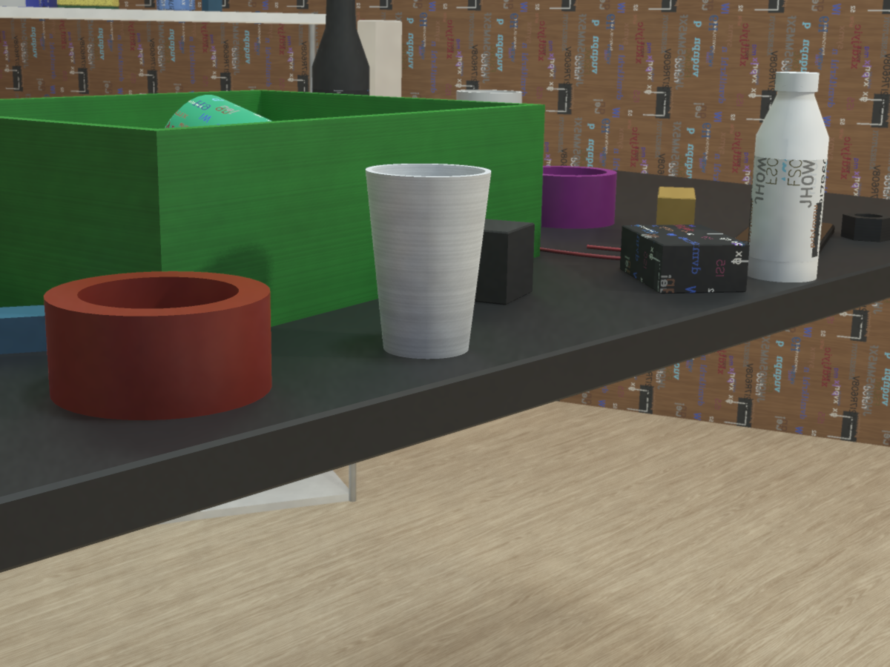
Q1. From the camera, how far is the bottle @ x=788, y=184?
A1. In camera coordinates, the bottle @ x=788, y=184 has a depth of 2.9 ft.

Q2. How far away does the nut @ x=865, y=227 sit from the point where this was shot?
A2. From the lens, the nut @ x=865, y=227 is about 3.6 ft away.

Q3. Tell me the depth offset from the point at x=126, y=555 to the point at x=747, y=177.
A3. The difference in camera distance, the point at x=747, y=177 minus the point at x=126, y=555, is 2.4 ft.

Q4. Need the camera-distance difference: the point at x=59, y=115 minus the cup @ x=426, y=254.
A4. Relative to the cup @ x=426, y=254, the point at x=59, y=115 is further back by 0.9 ft.

